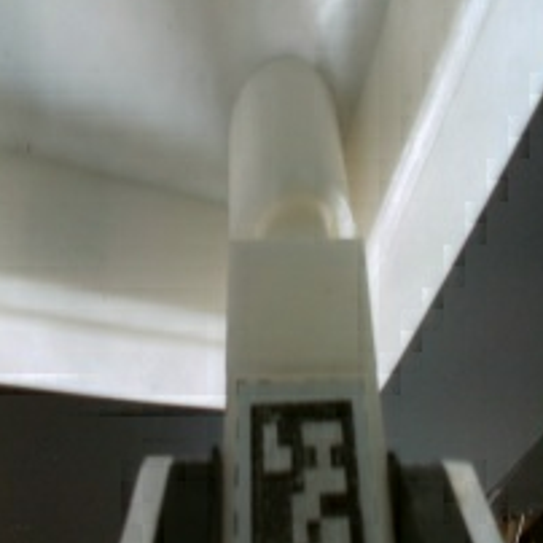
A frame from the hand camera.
Query: Which one is less deep in the scene, the spot at pixel (30, 412) or the spot at pixel (334, 90)?
Result: spot at pixel (334, 90)
Query: Which of these two is further from the camera: the spot at pixel (146, 415), the spot at pixel (291, 76)?
Result: spot at pixel (146, 415)
Query: From the camera, how far is the spot at pixel (208, 38) (meters)? Round it. Leave out the unit.
Result: 0.11
Query: Pick the nearer of the spot at pixel (151, 184) and the spot at pixel (192, 431).
Result: spot at pixel (151, 184)
